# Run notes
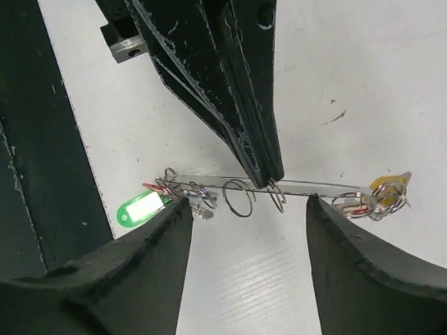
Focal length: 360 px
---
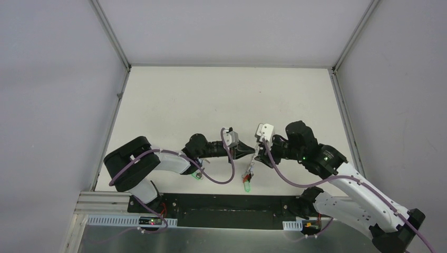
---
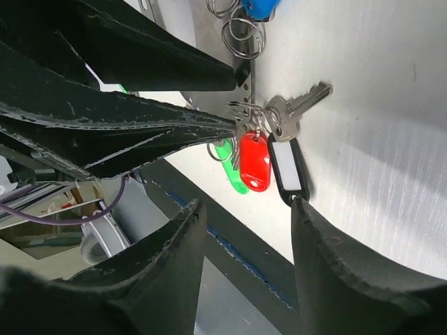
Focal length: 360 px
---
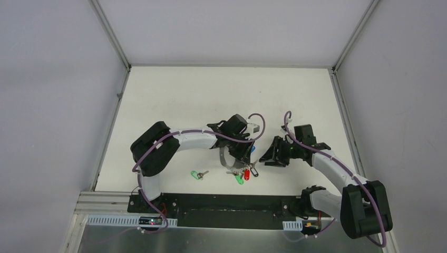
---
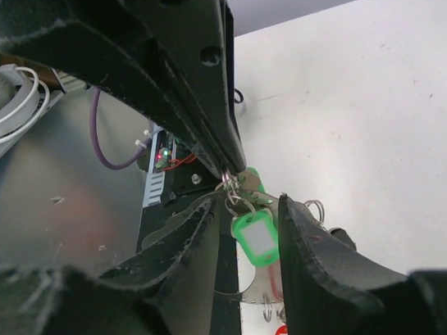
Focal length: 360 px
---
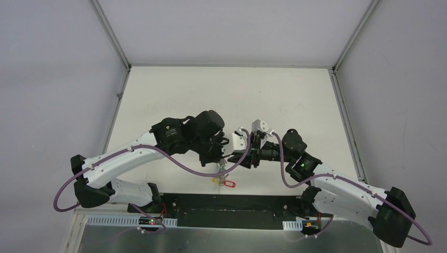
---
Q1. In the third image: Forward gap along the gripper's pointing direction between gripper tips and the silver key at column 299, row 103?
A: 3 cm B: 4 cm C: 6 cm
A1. C

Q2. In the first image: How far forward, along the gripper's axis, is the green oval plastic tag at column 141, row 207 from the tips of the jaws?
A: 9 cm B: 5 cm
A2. A

